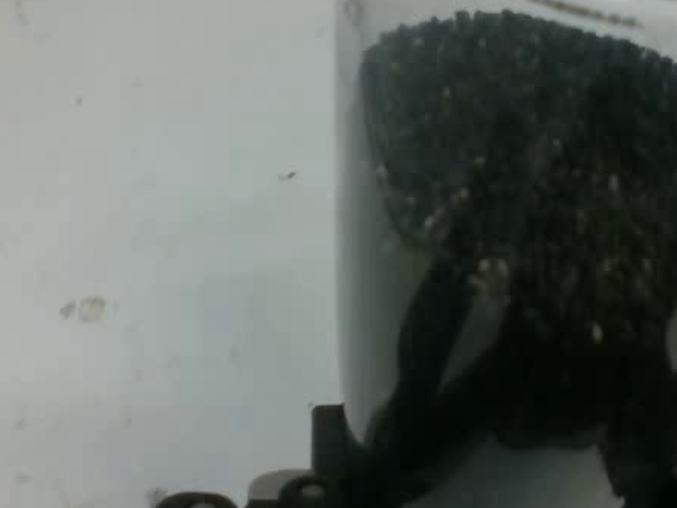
Of point <31, 103> and point <51, 430>, the lower depth value goes to point <51, 430>.
In camera coordinates, point <133, 187> has a depth of 0.432 meters.
The range from the camera to point <181, 338> is 0.379 meters.
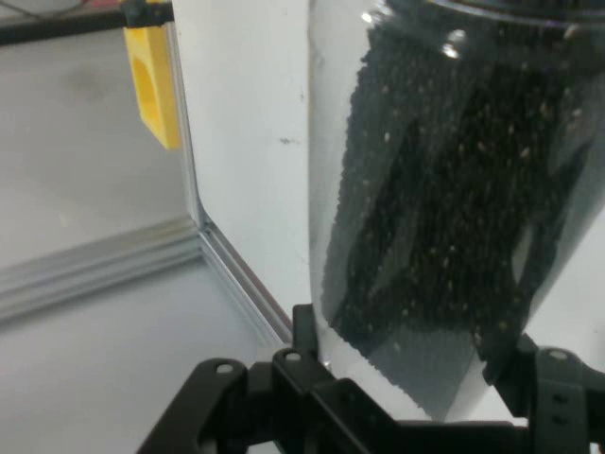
Of point <158, 198> and point <247, 285>, the lower depth value goes to point <247, 285>.
In camera coordinates, point <579, 268> has a depth of 0.264 meters.
The range from the camera to point <204, 119> is 0.687 meters.
